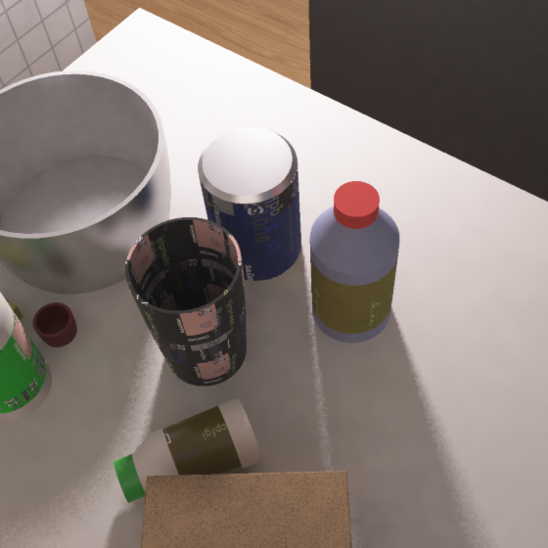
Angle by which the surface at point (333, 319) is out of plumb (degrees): 0 degrees
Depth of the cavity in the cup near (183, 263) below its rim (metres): 0.117 m
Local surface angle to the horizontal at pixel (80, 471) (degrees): 0 degrees
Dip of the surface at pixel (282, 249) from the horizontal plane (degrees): 90 degrees
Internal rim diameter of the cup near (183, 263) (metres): 0.072 m
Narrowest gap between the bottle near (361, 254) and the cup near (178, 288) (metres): 0.051 m
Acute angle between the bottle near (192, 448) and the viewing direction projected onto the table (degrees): 72 degrees
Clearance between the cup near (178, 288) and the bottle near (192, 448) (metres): 0.028 m
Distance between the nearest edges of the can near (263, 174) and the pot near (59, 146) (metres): 0.034 m
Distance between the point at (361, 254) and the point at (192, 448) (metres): 0.172 m
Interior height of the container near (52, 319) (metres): 0.018 m
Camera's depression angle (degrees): 56 degrees
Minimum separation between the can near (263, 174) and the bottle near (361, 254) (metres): 0.030 m
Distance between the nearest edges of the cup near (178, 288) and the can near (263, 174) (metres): 0.029 m
